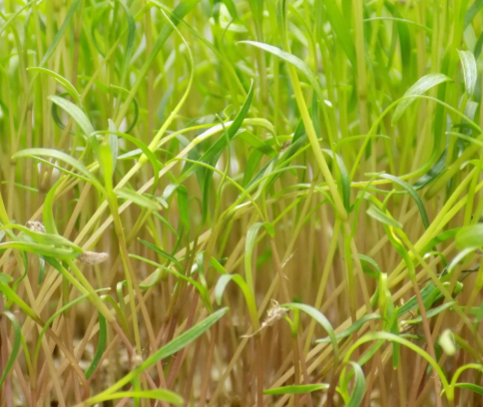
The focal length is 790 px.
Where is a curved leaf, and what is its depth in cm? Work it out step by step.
Position in the image: (296, 389)
Endpoints: (263, 392), (328, 386)
Size in pixels = √((328 - 263)² + (392 - 386)²) = 65 px
True size ≈ 1.1 cm
Distance from the camera = focal length · true size / size in pixels = 790 · 1.1 / 65 = 13.4 cm
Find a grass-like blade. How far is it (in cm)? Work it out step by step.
Position in the image: (164, 352)
Endpoints: (89, 403), (227, 309)
Size in pixels = √((227 - 89)² + (403 - 309)²) = 167 px
True size ≈ 2.6 cm
Distance from the camera = focal length · true size / size in pixels = 790 · 2.6 / 167 = 12.3 cm
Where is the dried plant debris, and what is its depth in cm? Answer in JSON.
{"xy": [270, 317], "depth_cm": 13.1}
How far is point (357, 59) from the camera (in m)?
0.166
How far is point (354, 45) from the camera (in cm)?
16.9
